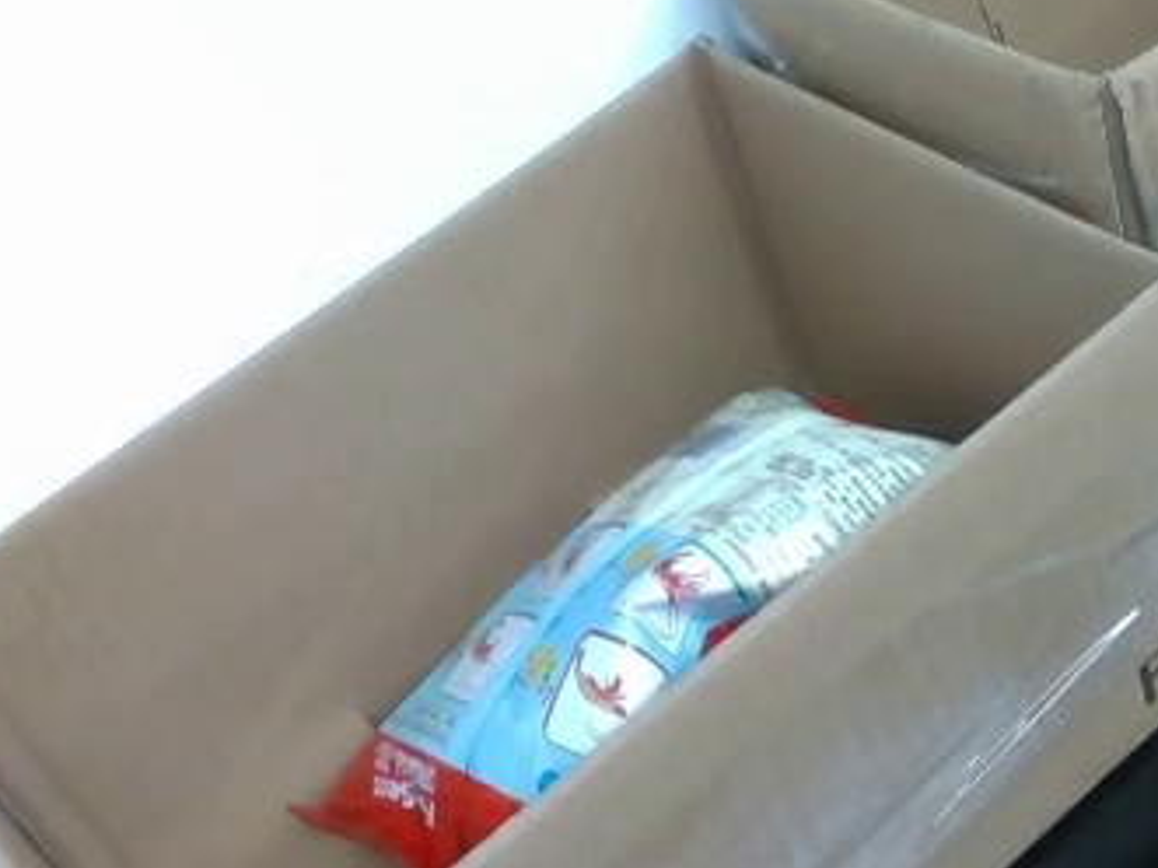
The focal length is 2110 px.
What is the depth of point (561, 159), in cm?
66.7
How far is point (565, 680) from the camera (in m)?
0.569
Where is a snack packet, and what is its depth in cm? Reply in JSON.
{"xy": [750, 502], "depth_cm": 59.3}
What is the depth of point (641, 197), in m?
0.692
